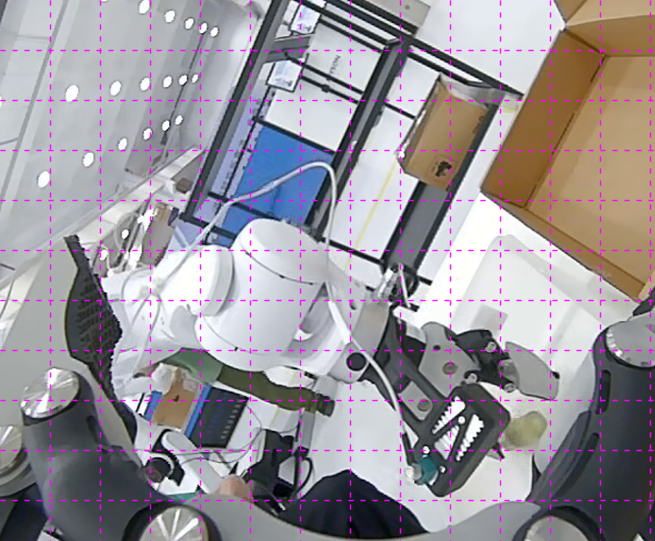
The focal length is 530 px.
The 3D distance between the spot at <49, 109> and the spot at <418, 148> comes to 473.5 cm.
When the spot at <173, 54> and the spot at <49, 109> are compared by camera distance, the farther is the spot at <173, 54>.
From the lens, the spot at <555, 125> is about 57.0 cm away.
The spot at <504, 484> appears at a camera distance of 50.6 cm.
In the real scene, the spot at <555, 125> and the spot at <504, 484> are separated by 38.1 cm, point to point.
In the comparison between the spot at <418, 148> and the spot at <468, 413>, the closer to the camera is the spot at <468, 413>.
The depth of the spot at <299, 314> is 40.5 cm.
